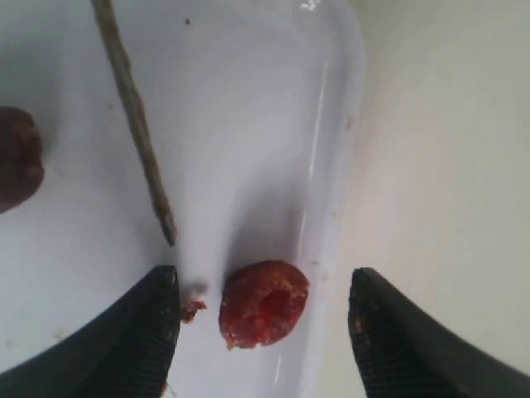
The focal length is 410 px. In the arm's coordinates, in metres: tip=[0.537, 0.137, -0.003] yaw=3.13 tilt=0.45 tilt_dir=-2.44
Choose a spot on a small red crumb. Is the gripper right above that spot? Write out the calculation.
Small red crumb: at (192, 309)
Going straight down, the gripper lands at: (263, 292)
Gap right in the picture ~ -0.018 m
Gap up in the picture ~ -0.008 m
Picture right, in the arm's axes = (cos(yaw), sin(yaw)) = (cos(3.13), sin(3.13)) = (-1.000, 0.012)
Picture up, in the arm's axes = (-sin(yaw), cos(yaw)) = (-0.012, -1.000)
Move = gap right * picture right + gap up * picture up = -0.018 * (-1.000, 0.012) + (-0.008) * (-0.012, -1.000) = (0.018, 0.008) m
New position = tip + move = (0.537, 0.137) + (0.018, 0.008) = (0.555, 0.145) m
Distance to move = sqrt(0.018**2 + 0.008**2) = 0.01970 m
Lined up (within 0.02 m)? 0.01970 < 0.02, so yes
